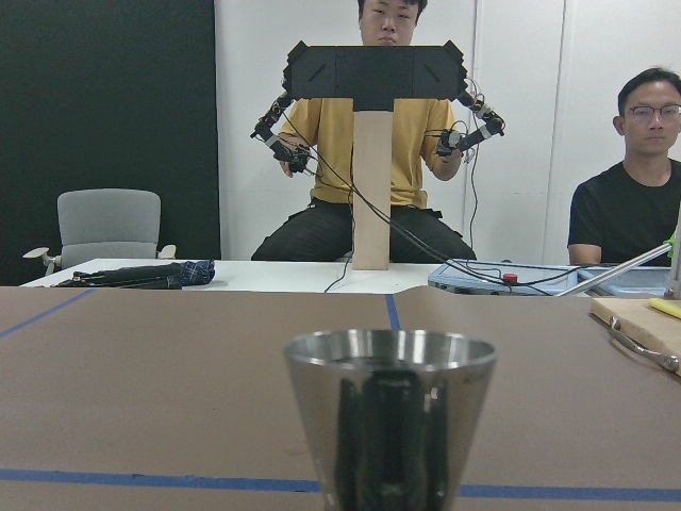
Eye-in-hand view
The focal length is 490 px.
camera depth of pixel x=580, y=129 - 245 cm
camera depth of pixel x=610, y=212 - 157 cm
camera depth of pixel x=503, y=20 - 236 cm
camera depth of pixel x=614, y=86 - 241 cm
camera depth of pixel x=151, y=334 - 51 cm
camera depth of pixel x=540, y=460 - 30 cm
